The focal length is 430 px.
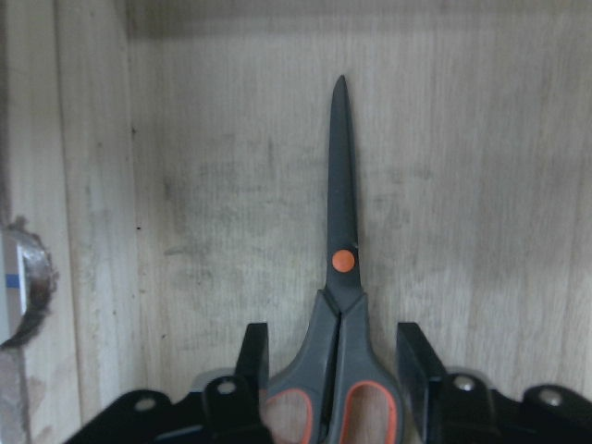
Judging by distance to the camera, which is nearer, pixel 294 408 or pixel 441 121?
pixel 441 121

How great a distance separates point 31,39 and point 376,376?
0.623 ft

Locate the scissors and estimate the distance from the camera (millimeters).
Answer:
(339, 231), 191 millimeters

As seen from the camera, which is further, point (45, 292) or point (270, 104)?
point (270, 104)

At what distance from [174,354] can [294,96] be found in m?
0.137

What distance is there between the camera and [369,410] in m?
0.208

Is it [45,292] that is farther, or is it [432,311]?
[432,311]

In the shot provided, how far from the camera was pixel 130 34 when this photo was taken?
0.630 feet

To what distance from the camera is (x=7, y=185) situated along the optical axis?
5.55 inches

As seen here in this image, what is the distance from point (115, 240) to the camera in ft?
0.627

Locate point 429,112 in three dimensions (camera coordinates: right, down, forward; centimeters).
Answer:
(5.5, -4.7, 18.7)

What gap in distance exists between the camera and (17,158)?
0.472ft

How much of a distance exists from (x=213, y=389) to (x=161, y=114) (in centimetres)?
13.6

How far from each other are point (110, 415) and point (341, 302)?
4.51 inches

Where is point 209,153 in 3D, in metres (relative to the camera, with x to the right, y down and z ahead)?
(-0.043, -0.031, 0.198)

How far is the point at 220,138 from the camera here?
0.196m

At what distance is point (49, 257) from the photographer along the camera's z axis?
0.158 metres

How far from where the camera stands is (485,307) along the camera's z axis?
0.201 metres
